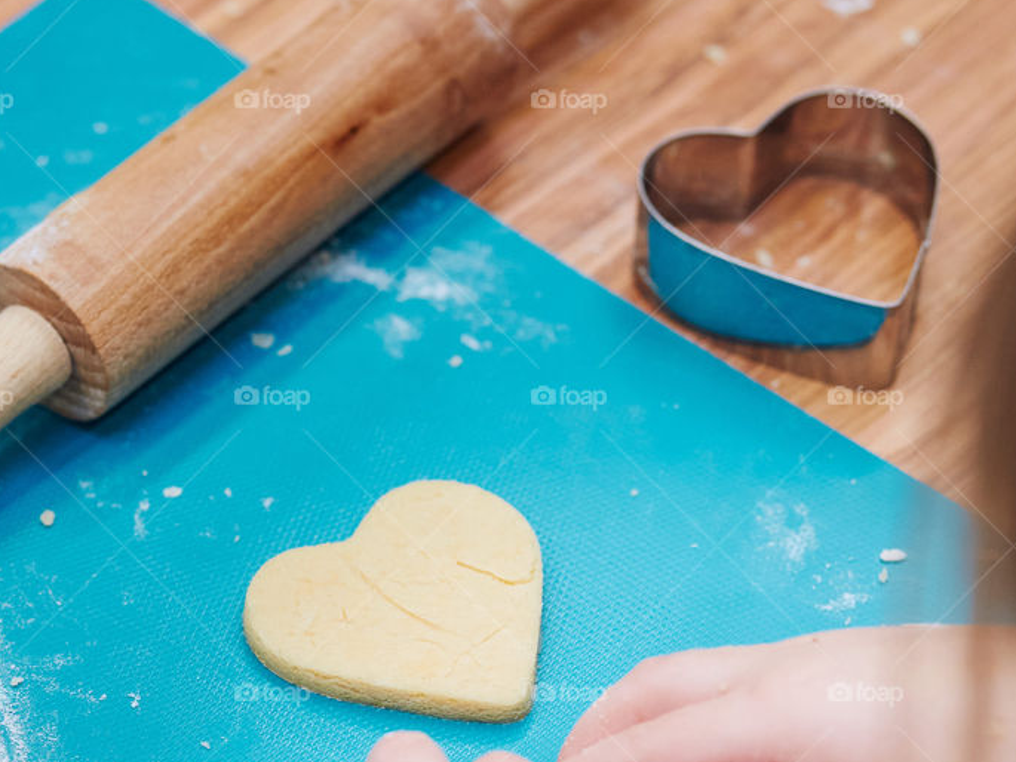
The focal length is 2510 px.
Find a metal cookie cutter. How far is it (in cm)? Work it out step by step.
Location: (829, 206)
Edges: (640, 248), (932, 214)
Span in the image = sqrt((932 - 640)^2 + (248 - 214)^2) = 294 px
Actual span ≈ 6.4 cm
Distance from the camera = focal length * actual span / span in the image = 2510 * 6.4 / 294 = 54.6 cm
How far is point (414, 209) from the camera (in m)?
0.566
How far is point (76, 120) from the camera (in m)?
0.579
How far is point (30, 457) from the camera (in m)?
0.527
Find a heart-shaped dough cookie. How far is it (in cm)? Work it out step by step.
Location: (410, 607)
Edges: (246, 626), (539, 592)
Span in the image = sqrt((539 - 246)^2 + (626 - 592)^2) = 295 px
Actual span ≈ 5.8 cm
Distance from the camera = focal length * actual span / span in the image = 2510 * 5.8 / 295 = 49.3 cm
